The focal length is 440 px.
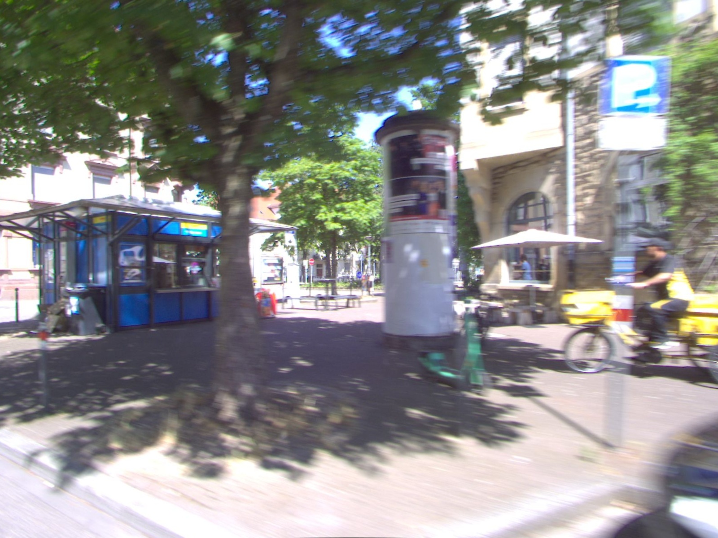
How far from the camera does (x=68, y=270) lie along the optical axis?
1058 centimetres

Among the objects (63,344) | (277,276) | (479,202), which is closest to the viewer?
(63,344)

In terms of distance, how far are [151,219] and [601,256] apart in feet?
34.7

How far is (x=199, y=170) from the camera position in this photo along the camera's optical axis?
456 cm

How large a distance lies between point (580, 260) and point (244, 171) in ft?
30.3

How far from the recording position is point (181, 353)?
750cm

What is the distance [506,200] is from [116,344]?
35.1 ft

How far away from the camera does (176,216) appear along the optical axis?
9821mm

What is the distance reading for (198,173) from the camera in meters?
4.54

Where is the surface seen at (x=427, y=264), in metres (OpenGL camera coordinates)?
(1.21, 0.08, -7.75)

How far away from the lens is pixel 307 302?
1948 cm

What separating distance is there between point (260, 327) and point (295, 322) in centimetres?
782

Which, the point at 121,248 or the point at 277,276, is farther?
the point at 277,276

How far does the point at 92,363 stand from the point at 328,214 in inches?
490

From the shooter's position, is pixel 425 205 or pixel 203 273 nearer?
pixel 425 205

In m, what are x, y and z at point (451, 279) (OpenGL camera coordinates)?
(1.65, -0.18, -7.95)

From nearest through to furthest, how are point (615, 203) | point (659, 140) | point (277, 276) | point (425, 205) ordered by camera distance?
point (659, 140)
point (425, 205)
point (615, 203)
point (277, 276)

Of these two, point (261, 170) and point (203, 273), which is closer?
point (261, 170)

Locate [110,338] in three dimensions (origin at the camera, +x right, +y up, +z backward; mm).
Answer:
(-5288, -1426, -9229)

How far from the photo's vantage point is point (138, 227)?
412 inches

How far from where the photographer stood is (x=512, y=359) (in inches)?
273

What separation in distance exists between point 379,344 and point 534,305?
5.64 meters

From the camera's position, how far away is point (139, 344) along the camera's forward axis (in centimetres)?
840
